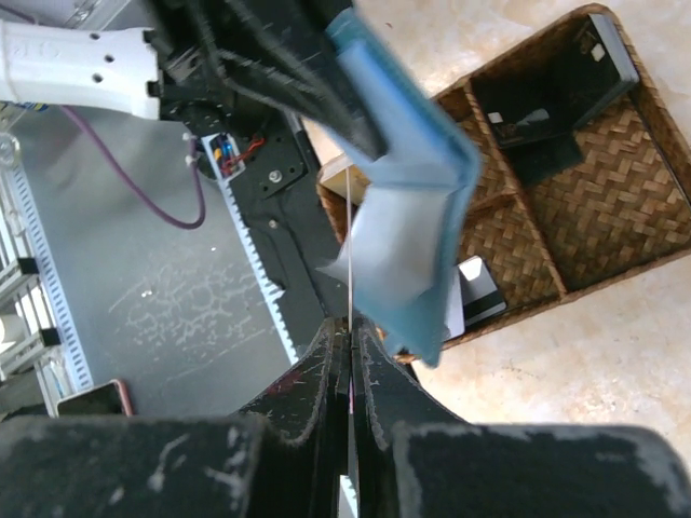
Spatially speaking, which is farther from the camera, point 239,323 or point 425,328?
point 239,323

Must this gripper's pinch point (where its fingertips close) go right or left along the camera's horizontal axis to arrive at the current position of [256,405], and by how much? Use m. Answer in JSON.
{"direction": "left", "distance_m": 0.017}

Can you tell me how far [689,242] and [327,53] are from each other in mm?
332

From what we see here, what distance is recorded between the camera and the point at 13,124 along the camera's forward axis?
76.8 centimetres

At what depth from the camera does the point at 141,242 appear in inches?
25.14

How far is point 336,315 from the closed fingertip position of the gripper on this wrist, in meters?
0.361

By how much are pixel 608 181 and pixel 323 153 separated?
0.928 feet

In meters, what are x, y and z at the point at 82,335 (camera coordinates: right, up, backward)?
(-0.388, -0.113, -0.699)

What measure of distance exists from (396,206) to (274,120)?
0.357 metres

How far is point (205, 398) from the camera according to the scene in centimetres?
59.0

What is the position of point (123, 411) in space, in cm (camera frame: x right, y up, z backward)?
(-30.4, -21.0, -64.6)

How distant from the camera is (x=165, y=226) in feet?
2.026

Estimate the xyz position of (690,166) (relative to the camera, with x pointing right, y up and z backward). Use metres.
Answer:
(0.229, 0.061, -0.298)

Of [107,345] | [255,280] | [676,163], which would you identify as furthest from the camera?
[107,345]

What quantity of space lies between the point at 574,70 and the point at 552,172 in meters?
0.084

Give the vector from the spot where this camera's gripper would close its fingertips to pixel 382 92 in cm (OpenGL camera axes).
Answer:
(1.3, 8.4, -2.6)

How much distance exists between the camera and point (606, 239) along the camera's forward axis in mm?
388

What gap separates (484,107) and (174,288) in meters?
0.442

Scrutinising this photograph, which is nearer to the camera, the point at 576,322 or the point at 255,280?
the point at 576,322

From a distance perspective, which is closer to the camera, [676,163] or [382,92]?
[382,92]

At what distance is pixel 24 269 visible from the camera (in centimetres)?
72.9

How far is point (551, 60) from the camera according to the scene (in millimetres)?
384

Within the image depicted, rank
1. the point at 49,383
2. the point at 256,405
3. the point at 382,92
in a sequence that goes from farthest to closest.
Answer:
the point at 49,383
the point at 382,92
the point at 256,405

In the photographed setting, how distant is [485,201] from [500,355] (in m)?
0.156

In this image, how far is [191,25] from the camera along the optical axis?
0.599 feet

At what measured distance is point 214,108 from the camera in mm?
441

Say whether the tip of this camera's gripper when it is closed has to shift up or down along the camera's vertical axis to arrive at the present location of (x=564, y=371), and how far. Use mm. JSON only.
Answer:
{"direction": "down", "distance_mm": 79}
